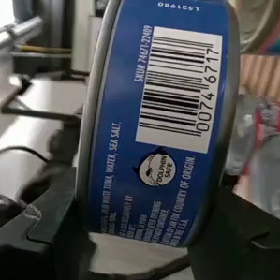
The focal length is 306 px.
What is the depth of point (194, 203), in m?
0.076
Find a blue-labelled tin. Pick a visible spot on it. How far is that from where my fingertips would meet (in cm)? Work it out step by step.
Where the fingertips would meet: at (137, 182), depth ≈ 10.9 cm
Blue-labelled tin: at (160, 124), depth ≈ 7.3 cm
Ahead = object depth − fingertip depth = 7.3 − 10.9 = -3.6 cm
Right of the fingertips ≈ 0.2 cm
Down from the fingertips ≈ -2.0 cm
Distance = √(ahead² + right² + down²) = √((-3.6)² + 0.2² + (-2.0)²) = 4.1 cm
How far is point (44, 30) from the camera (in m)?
4.239
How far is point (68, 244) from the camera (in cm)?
7.2
